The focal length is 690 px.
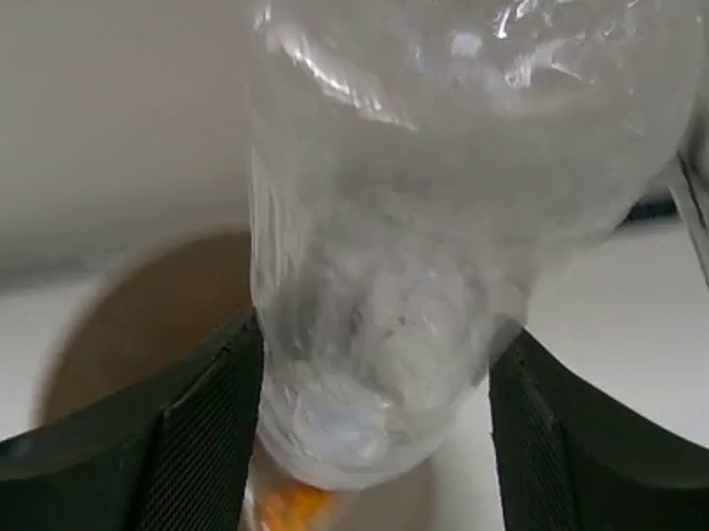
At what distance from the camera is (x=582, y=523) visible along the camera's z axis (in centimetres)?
7.0

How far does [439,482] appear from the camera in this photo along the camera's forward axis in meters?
0.536

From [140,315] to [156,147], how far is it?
0.248 meters

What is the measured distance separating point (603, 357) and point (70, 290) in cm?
53.0

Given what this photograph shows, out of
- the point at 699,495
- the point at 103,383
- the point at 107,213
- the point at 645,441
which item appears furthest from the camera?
the point at 107,213

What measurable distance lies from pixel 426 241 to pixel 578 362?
0.464m

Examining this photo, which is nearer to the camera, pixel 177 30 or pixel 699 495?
pixel 699 495

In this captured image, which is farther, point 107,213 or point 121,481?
point 107,213

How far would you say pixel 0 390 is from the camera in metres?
0.689

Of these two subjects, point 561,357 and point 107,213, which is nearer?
point 561,357

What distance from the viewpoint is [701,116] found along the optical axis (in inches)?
23.22

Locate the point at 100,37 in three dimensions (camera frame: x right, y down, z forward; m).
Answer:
(-0.187, -0.169, 0.516)

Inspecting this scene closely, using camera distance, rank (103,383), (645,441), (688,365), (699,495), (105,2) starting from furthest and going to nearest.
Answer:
(688,365)
(105,2)
(103,383)
(645,441)
(699,495)

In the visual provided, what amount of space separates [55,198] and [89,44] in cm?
21.4

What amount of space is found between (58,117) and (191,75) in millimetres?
128

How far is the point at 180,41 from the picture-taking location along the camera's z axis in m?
0.521

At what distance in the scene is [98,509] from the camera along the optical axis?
0.237ft

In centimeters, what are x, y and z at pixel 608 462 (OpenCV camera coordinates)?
(2.7, 2.1, 7.0)

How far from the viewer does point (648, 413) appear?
0.519 meters

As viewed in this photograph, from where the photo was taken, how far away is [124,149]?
62.6 cm

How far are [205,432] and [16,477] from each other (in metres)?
0.047

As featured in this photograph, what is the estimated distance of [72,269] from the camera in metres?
0.742

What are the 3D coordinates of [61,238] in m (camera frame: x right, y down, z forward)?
(-0.308, -0.029, 0.746)
